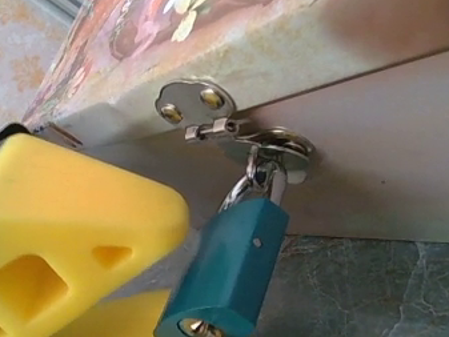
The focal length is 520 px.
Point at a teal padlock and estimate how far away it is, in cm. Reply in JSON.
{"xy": [221, 289], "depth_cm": 8.7}
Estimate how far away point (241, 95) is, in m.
0.098
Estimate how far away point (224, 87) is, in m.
0.097
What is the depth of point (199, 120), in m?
0.113
